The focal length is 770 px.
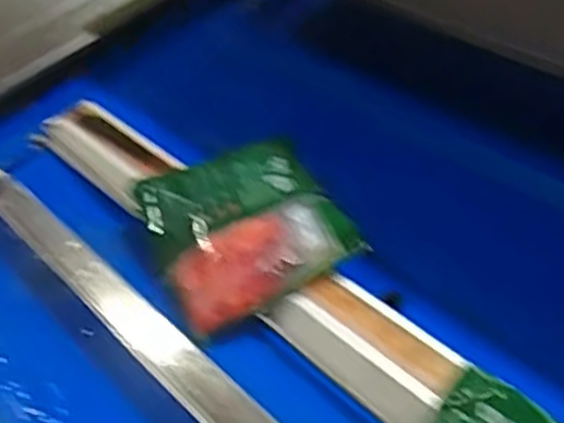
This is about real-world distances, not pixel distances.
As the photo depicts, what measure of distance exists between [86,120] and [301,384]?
319 millimetres

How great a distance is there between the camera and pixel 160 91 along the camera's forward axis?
727mm

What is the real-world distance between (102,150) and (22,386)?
232 mm

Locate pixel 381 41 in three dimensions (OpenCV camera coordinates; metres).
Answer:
(0.085, -0.146, 0.674)

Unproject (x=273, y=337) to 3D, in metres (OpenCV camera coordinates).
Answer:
(-0.006, 0.082, 0.499)

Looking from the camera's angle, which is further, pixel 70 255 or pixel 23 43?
pixel 23 43

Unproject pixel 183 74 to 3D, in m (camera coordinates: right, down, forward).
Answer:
(-0.093, -0.129, 0.727)

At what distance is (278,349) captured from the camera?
49.9cm

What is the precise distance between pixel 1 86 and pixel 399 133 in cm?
36.5

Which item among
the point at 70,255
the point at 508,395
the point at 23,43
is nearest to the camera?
the point at 508,395

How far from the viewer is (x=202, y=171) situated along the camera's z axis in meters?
0.566

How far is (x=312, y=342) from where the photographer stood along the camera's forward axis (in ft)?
1.617

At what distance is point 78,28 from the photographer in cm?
74.0

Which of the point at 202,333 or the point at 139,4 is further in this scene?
the point at 139,4

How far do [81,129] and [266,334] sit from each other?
285 millimetres

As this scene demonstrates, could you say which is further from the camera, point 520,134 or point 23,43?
point 23,43

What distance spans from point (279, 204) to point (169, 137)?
21.3cm

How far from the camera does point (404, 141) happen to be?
0.646 metres

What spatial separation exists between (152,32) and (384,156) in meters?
0.269

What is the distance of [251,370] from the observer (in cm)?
50.2

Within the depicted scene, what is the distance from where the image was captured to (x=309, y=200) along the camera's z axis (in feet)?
1.704

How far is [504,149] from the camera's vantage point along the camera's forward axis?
62.0 cm

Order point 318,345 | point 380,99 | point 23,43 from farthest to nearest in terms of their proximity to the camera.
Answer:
point 23,43 > point 380,99 > point 318,345
